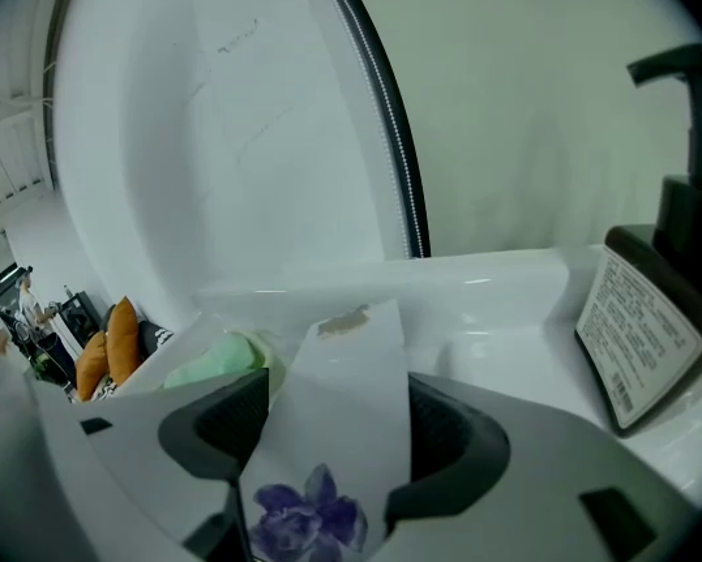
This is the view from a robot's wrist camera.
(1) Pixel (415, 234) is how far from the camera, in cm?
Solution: 29.7 centimetres
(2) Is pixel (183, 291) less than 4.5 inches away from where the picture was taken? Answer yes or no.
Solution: No
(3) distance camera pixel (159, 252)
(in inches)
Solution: 9.6 inches
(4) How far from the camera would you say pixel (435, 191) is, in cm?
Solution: 24.9 centimetres
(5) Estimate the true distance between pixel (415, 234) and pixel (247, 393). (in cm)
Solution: 29.1 centimetres
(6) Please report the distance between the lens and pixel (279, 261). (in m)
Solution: 0.167 metres
